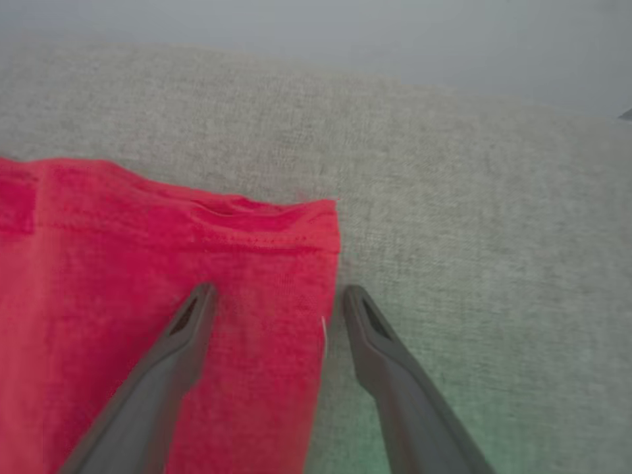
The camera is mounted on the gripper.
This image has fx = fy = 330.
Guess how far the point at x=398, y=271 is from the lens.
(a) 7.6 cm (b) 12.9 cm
(b) 12.9 cm
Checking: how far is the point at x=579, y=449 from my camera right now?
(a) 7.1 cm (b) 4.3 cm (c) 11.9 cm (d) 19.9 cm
(c) 11.9 cm
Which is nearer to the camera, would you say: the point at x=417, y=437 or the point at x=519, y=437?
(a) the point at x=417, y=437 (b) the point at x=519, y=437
(a) the point at x=417, y=437
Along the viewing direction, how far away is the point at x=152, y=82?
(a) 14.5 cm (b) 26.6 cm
(a) 14.5 cm
